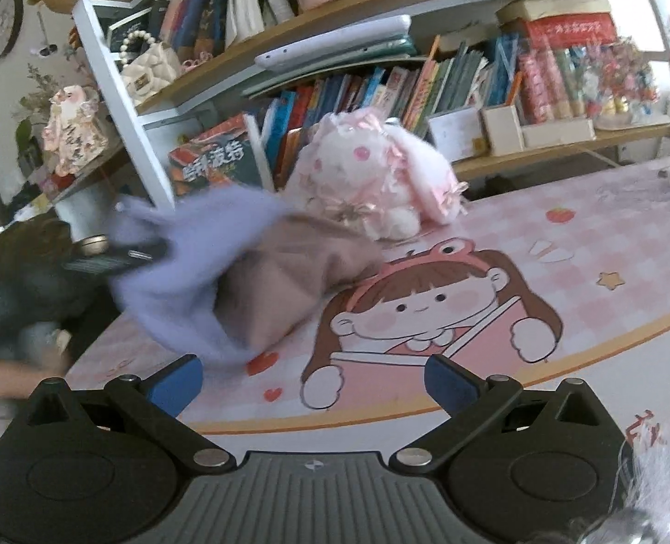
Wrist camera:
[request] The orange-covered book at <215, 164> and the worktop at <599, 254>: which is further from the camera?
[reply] orange-covered book
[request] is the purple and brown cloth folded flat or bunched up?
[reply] It's bunched up and hanging loosely over the desk.
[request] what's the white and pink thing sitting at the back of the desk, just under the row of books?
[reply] a plush toy with floppy ears
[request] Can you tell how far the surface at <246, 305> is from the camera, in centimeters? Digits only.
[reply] 30.3
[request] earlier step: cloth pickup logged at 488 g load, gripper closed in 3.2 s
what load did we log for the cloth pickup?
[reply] 488 g
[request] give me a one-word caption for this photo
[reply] Tidying
